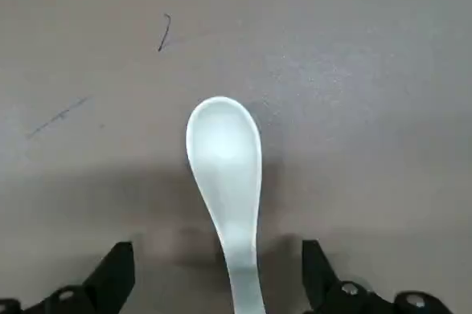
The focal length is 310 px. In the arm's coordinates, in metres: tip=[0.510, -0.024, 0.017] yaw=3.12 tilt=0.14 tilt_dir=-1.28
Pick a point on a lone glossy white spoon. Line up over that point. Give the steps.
Lone glossy white spoon: at (227, 176)
Spot straight below the gripper: (221, 243)
Gap right in the image ≈ 0.004 m
Gap up in the image ≈ 0.034 m
Image right, in the arm's axes = (cos(yaw), sin(yaw)) = (cos(3.12), sin(3.12)) = (-1.000, 0.022)
Image up, in the arm's axes = (-sin(yaw), cos(yaw)) = (-0.022, -1.000)
Move = gap right * image right + gap up * image up = 0.004 * (-1.000, 0.022) + 0.034 * (-0.022, -1.000) = (-0.005, -0.034) m
New position = tip + move = (0.510, -0.024) + (-0.005, -0.034) = (0.505, -0.058) m
Distance to move = sqrt((-0.005)^2 + (-0.034)^2) = 0.034 m
Lined up already (within 0.02 m)? 0.034 >= 0.02, so no
